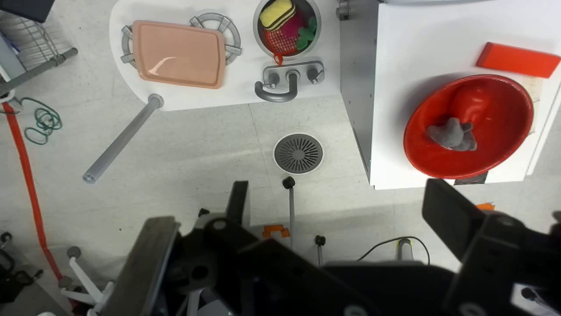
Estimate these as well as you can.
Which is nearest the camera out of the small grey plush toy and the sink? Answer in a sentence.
Out of the small grey plush toy and the sink, closest to the camera is the small grey plush toy.
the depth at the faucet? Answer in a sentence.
The faucet lies at roughly 0.732m from the camera.
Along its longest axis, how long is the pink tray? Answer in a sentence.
From one end to the other, the pink tray is roughly 0.226m.
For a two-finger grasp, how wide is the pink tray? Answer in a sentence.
For the pink tray, the width is 0.152m.
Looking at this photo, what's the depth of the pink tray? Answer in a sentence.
Looking through the camera, the pink tray is about 0.803m away.
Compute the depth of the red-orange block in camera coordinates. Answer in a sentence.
Looking through the camera, the red-orange block is about 0.419m away.
